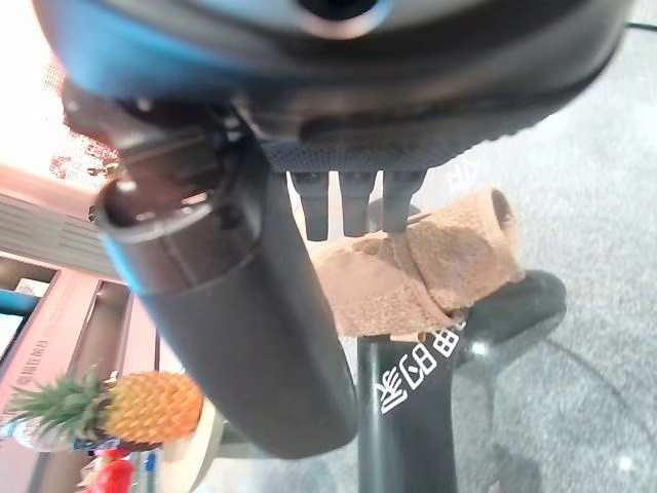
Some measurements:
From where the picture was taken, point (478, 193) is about 0.20m away.
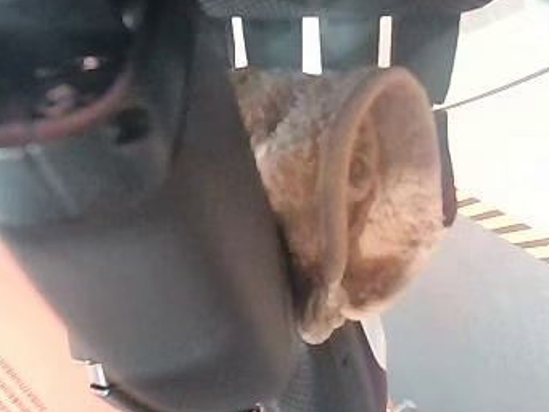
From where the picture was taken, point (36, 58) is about 0.06m away.
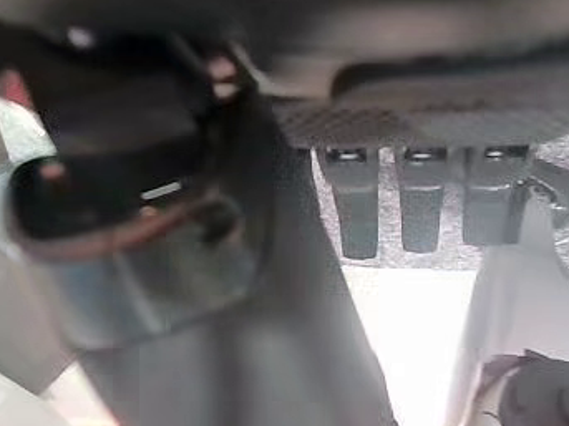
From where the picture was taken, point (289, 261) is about 0.06m away.
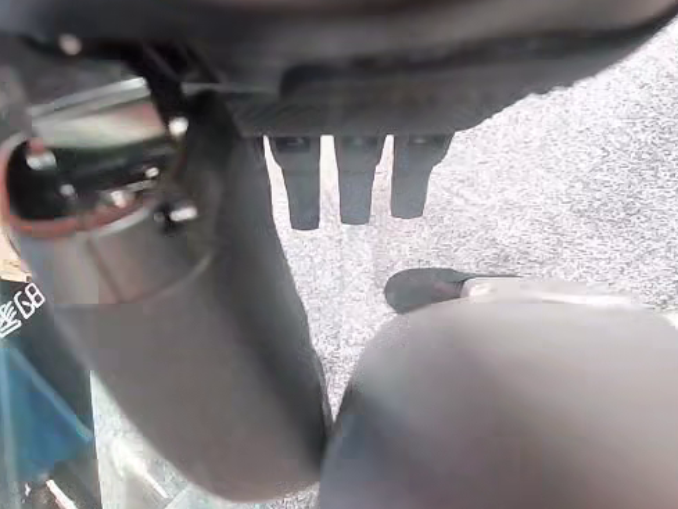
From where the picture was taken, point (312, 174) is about 0.11m away.
